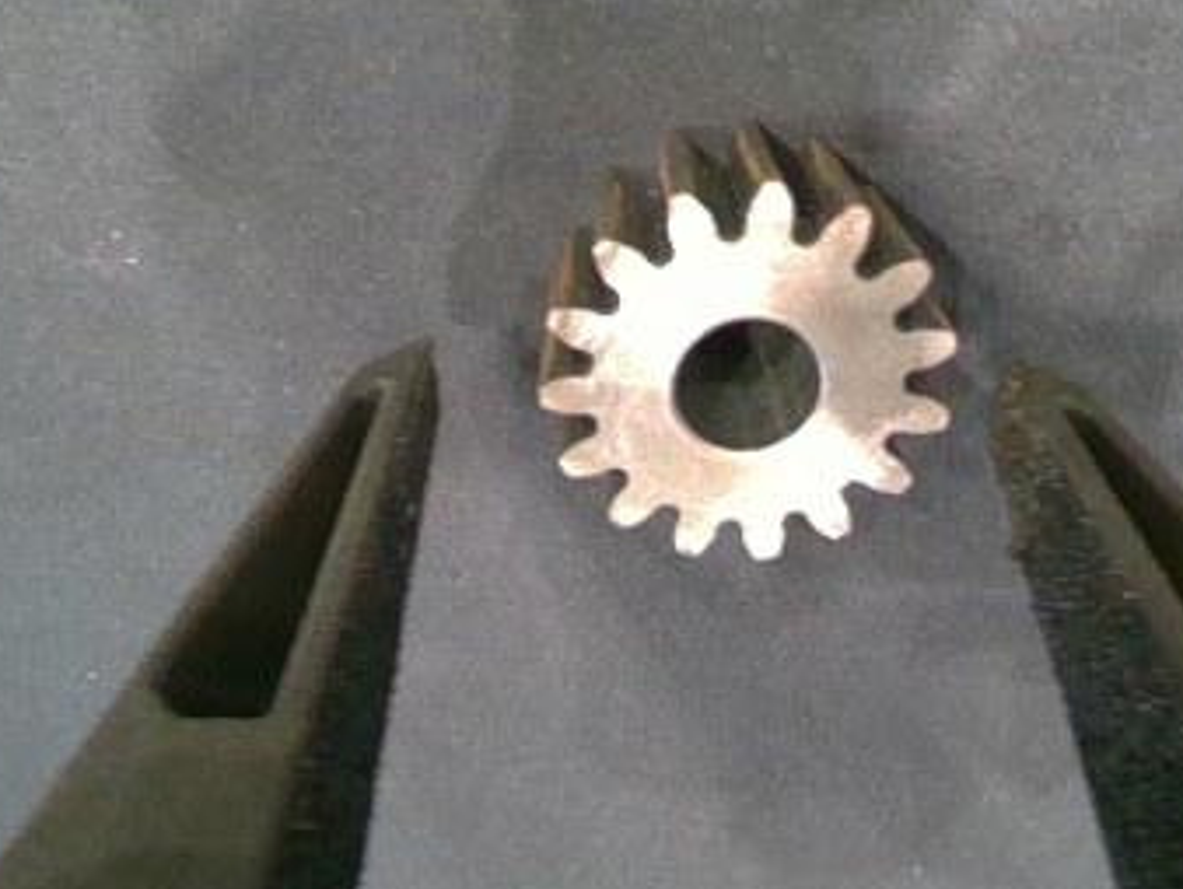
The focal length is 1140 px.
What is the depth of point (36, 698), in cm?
16.8
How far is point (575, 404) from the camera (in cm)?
11.8
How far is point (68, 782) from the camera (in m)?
0.072
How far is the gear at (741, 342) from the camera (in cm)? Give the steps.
True size ≈ 4.0 cm
Edge pixels: (546, 324), (940, 361)
Apparent size = √((940 - 546)² + (361 - 324)²) = 396 px
Depth = focal length × true size / apparent size = 1140 × 4.0 / 396 = 11.5 cm
